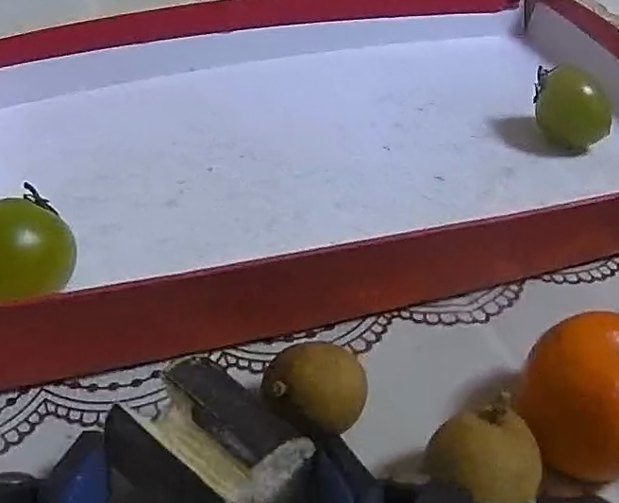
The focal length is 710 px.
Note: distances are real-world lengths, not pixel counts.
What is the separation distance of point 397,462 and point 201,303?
66 millimetres

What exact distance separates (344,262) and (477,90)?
7.10 inches

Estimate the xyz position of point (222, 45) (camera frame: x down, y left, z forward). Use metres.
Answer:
(-0.101, 0.041, 0.335)

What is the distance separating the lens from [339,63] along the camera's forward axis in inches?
13.60

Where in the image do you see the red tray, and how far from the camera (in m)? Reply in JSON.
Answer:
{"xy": [327, 284], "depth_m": 0.194}

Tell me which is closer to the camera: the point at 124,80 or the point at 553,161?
the point at 553,161

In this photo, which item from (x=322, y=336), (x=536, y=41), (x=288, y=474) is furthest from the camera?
(x=536, y=41)

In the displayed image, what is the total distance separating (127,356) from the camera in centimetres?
18.6

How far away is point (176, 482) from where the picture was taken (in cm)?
13.2

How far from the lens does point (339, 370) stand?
6.36 inches

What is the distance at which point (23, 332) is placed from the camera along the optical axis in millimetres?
168

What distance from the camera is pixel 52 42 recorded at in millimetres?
305

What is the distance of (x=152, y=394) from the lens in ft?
0.605

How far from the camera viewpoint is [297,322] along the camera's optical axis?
200 mm

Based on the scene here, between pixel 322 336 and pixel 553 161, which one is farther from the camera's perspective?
pixel 553 161

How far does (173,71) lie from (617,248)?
0.218 metres

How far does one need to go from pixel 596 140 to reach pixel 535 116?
39 millimetres

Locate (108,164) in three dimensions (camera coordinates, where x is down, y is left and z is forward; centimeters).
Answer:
(-3.5, 7.9, 26.9)
